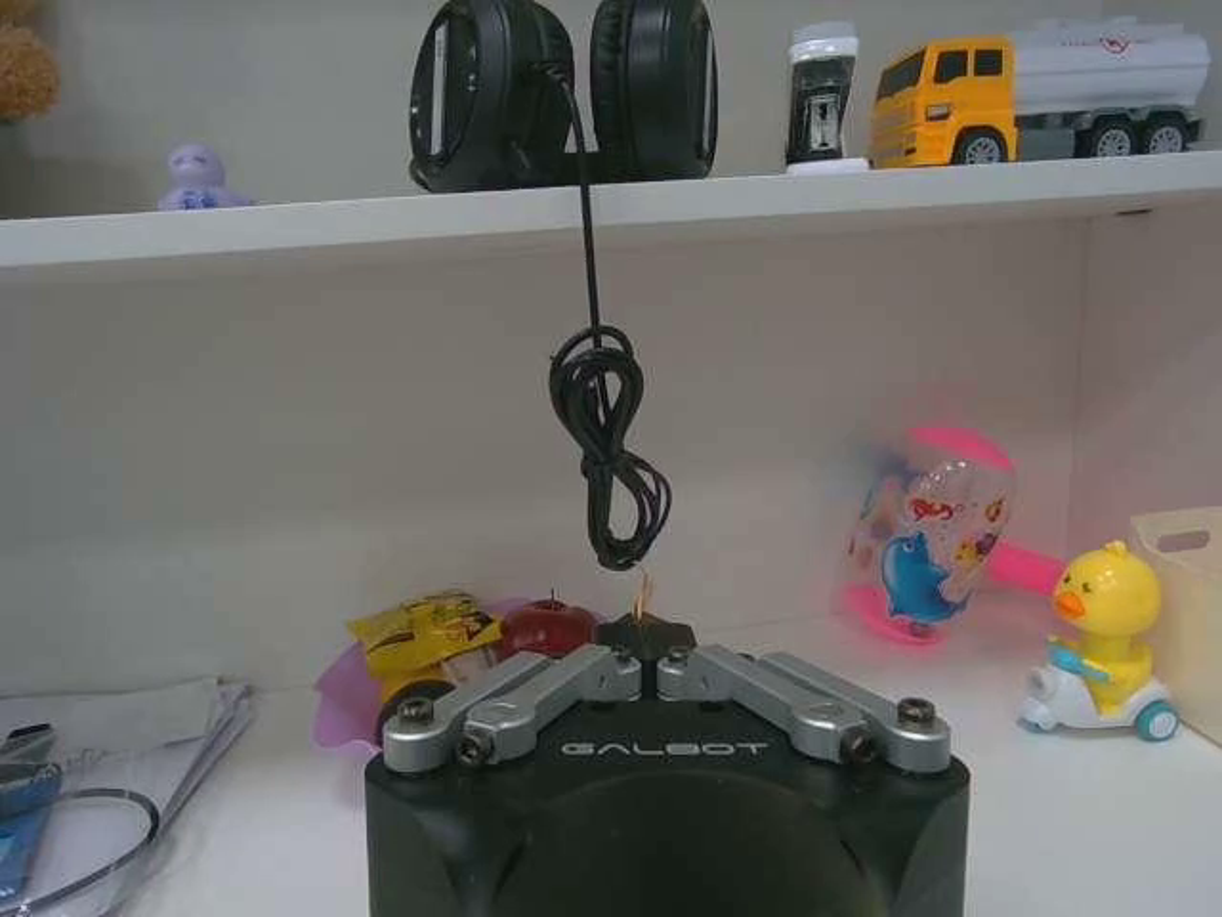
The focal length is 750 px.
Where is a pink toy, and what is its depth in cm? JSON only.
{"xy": [927, 547], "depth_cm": 56.2}
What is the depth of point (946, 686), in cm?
54.0
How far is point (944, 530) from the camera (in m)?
0.558
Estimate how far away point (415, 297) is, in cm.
55.6
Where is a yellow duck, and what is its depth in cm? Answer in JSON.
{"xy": [1100, 640], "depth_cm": 46.2}
